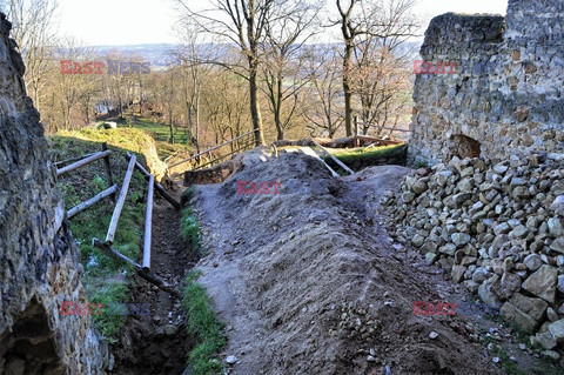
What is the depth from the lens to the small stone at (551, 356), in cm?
399.6
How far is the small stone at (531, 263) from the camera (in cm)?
455.1
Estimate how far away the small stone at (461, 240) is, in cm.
565.2
